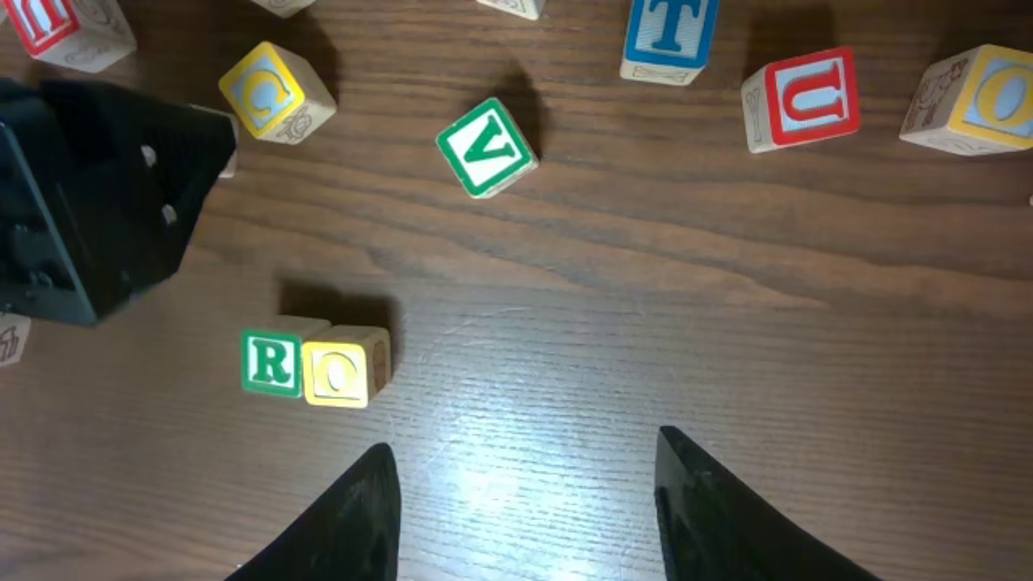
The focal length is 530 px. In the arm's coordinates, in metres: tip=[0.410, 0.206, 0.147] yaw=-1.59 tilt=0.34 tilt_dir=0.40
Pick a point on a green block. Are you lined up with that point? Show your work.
Green block: pixel (481, 144)
Spot straight below the gripper: (560, 325)
Error right in the picture ≈ -0.030 m
Error up in the picture ≈ 0.078 m
Picture right, in the arm's axes = (cos(yaw), sin(yaw)) = (cos(-1.59), sin(-1.59)) = (-0.019, -1.000)
Picture up, in the arm's axes = (-sin(yaw), cos(yaw)) = (1.000, -0.019)
Move = error right × picture right + error up × picture up = -0.030 × (-0.019, -1.000) + 0.078 × (1.000, -0.019) = (0.079, 0.029) m
Goal = tip + move = (0.410, 0.206) + (0.079, 0.029) = (0.489, 0.235) m
Distance to move = √(0.079² + 0.029²) = 0.084 m
Lined up (within 0.02 m)? 0.084 ≥ 0.02, so no
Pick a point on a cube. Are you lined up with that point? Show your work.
Cube: pixel (801, 104)
Spot straight below the gripper: (560, 325)
Error right in the picture ≈ 0.088 m
Error up in the picture ≈ 0.091 m
Picture right, in the arm's axes = (cos(yaw), sin(yaw)) = (cos(-1.59), sin(-1.59)) = (-0.019, -1.000)
Picture up, in the arm's axes = (-sin(yaw), cos(yaw)) = (1.000, -0.019)
Move = error right × picture right + error up × picture up = 0.088 × (-0.019, -1.000) + 0.091 × (1.000, -0.019) = (0.089, -0.090) m
Goal = tip + move = (0.410, 0.206) + (0.089, -0.090) = (0.499, 0.116) m
Distance to move = √(0.089² + (-0.090)²) = 0.127 m
Lined up (within 0.02 m)? 0.127 ≥ 0.02, so no
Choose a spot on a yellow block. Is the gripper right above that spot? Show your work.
Yellow block: pixel (1003, 71)
Spot straight below the gripper: (560, 325)
Error right in the picture ≈ 0.152 m
Error up in the picture ≈ 0.099 m
Picture right, in the arm's axes = (cos(yaw), sin(yaw)) = (cos(-1.59), sin(-1.59)) = (-0.019, -1.000)
Picture up, in the arm's axes = (-sin(yaw), cos(yaw)) = (1.000, -0.019)
Move = error right × picture right + error up × picture up = 0.152 × (-0.019, -1.000) + 0.099 × (1.000, -0.019) = (0.096, -0.154) m
Goal = tip + move = (0.410, 0.206) + (0.096, -0.154) = (0.506, 0.052) m
Distance to move = √(0.096² + (-0.154)²) = 0.181 m
Lined up (within 0.02 m)? 0.181 ≥ 0.02, so no
